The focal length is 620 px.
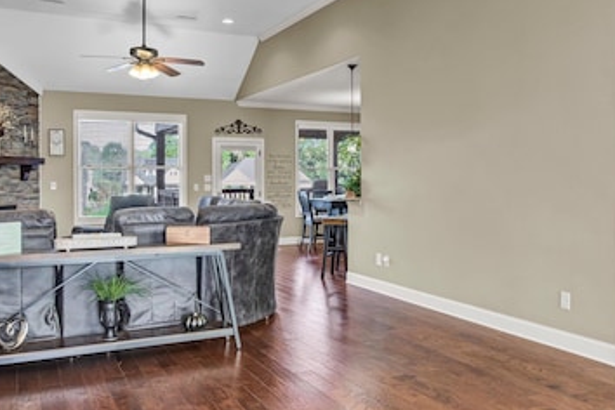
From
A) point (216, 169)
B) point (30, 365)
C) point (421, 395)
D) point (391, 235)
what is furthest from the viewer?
point (216, 169)

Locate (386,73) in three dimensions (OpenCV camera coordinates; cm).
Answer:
(81, -133, 619)

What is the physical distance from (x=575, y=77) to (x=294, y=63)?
466 centimetres

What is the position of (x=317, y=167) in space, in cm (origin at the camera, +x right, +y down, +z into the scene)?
(20, -72, 1180)

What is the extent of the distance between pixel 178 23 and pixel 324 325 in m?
5.12

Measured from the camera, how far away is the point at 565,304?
427 cm

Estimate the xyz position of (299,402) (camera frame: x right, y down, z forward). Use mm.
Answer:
(-37, 1069, 3399)

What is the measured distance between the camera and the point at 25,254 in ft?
12.4

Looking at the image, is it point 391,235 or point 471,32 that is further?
point 391,235

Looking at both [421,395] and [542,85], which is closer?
[421,395]

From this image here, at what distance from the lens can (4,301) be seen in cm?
408

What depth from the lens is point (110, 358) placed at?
4.27m

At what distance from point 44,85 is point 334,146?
5160 mm

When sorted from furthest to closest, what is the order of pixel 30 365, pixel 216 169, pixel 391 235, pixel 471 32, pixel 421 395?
pixel 216 169
pixel 391 235
pixel 471 32
pixel 30 365
pixel 421 395

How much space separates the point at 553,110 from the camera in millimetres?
4299

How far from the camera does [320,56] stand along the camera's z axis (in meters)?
7.48

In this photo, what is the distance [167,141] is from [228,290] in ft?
23.0

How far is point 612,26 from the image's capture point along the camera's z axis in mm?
3846

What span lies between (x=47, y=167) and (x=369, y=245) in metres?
5.97

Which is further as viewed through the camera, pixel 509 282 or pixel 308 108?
pixel 308 108

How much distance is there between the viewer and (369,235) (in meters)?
6.56

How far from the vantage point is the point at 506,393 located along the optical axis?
3.48 meters

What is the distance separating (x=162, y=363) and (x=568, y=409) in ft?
8.19
